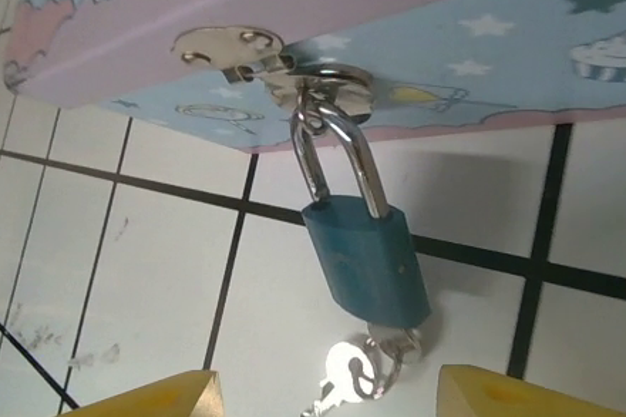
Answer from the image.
Q: closer to the fingertips — the padlock at column 360, row 262 or the silver clasp at column 268, row 56? Format: JSON
A: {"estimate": "padlock"}
Q: If the gripper kept going straight, would its path pass the little silver key at column 353, row 376 more than 5 centimeters away? Format: JSON
A: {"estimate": false}
Q: Depth check: is the little silver key at column 353, row 376 closer to or farther from the camera than the silver clasp at column 268, row 56 is? Answer closer or farther. Format: JSON
A: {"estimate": "farther"}
